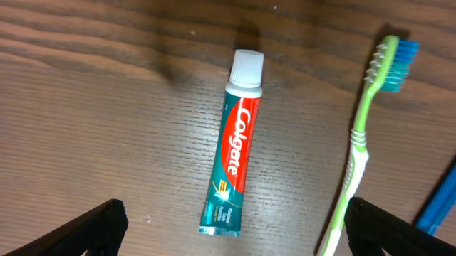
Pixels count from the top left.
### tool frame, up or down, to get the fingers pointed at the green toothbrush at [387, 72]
It's up.

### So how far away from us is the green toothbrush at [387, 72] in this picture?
Approximately 12.8cm.

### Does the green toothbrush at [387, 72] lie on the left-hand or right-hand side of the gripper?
That's right.

